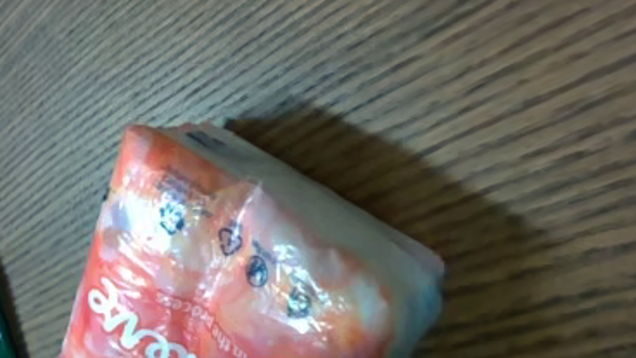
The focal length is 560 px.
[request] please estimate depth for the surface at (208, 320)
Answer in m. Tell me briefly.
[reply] The range from the camera to the surface at (208, 320) is 0.085 meters.
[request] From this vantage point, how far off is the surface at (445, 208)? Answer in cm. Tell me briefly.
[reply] The surface at (445, 208) lies at roughly 9.2 centimeters from the camera.
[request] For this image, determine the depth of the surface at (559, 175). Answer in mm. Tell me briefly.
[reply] The distance between the lens and the surface at (559, 175) is 84 millimeters.
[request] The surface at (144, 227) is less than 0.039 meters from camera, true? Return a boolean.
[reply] False
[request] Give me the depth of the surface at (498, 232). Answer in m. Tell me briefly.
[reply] Along the camera's viewing axis, the surface at (498, 232) is 0.088 meters out.
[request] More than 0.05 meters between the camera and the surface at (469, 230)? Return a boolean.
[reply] True
